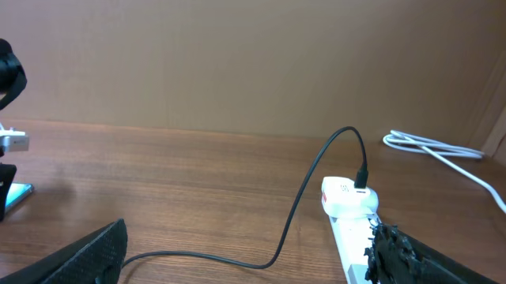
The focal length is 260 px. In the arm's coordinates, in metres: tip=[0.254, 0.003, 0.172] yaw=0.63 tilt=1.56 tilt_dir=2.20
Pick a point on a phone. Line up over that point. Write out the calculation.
Phone: at (20, 189)
Where the gripper would land: below the picture
Error right in the picture ≈ -0.335 m
Error up in the picture ≈ 0.236 m
Picture right, in the arm's axes = (cos(yaw), sin(yaw)) = (cos(0.63), sin(0.63)) = (0.808, 0.589)
Picture up, in the arm's axes = (-sin(yaw), cos(yaw)) = (-0.589, 0.808)
Move = error right · picture right + error up · picture up = -0.335 · (0.808, 0.589) + 0.236 · (-0.589, 0.808) = (-0.410, -0.007) m
Target = tip + move = (0.254, 0.003) + (-0.410, -0.007) = (-0.156, -0.004) m
Distance to move = √((-0.410)² + (-0.007)²) = 0.410 m
Lined up to begin with (within 0.02 m)? 0.410 ≥ 0.02, so no
